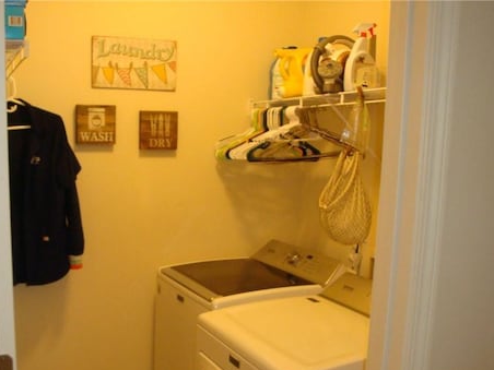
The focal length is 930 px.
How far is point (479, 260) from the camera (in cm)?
261.3
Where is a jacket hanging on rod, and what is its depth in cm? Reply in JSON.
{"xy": [43, 195], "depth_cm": 394.1}
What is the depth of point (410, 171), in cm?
252.3
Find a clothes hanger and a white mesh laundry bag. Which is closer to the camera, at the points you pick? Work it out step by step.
Clothes hanger: pixel (13, 103), depth: about 386.7 cm
White mesh laundry bag: pixel (348, 185), depth: about 349.6 cm
Compare the depths: 349.6 < 386.7
Closer: white mesh laundry bag
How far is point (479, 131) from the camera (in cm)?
254.6
